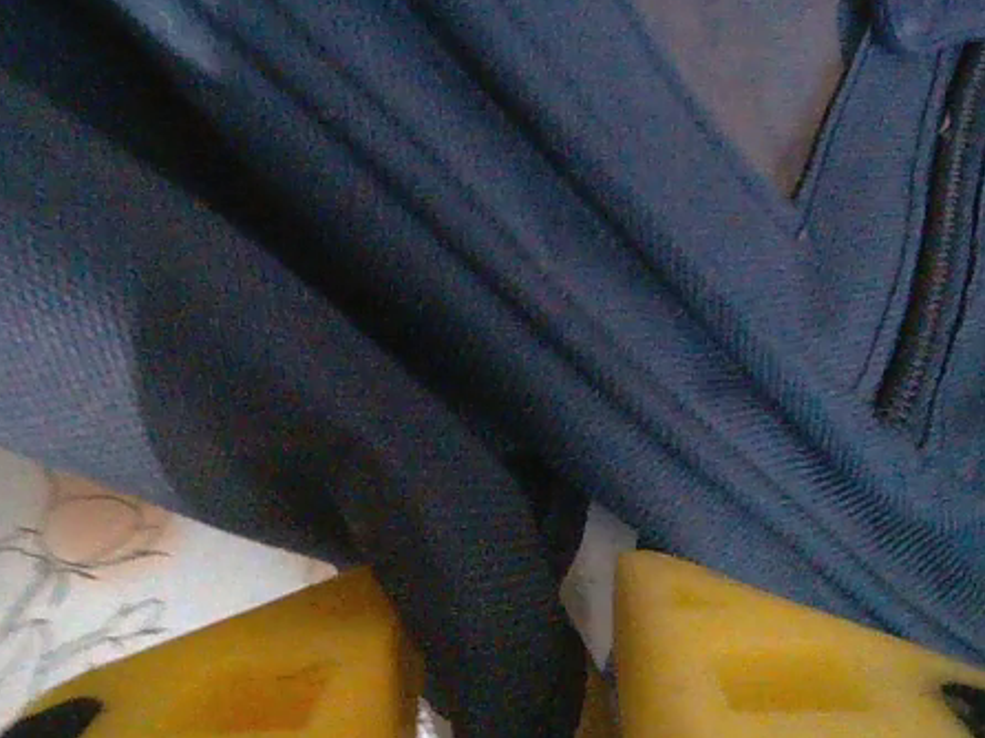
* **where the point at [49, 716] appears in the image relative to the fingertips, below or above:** below
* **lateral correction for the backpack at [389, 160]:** left
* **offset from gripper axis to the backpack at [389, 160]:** 0.02 metres left; 0.04 metres up
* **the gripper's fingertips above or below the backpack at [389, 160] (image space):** below
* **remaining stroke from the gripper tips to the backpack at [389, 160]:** 0.03 metres
